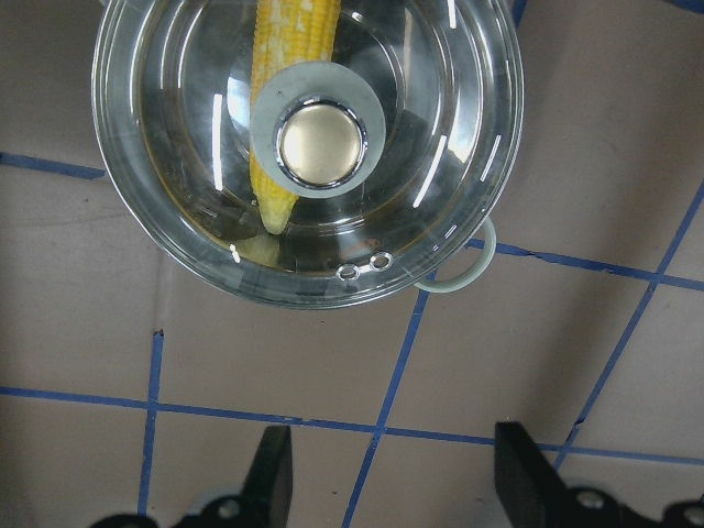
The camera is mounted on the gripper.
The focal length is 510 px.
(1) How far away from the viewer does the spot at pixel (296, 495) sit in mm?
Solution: 600
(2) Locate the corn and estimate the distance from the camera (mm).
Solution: (294, 39), 305 mm
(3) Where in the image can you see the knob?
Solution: (321, 143)
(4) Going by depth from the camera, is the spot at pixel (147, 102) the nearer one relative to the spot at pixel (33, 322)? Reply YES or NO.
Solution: YES
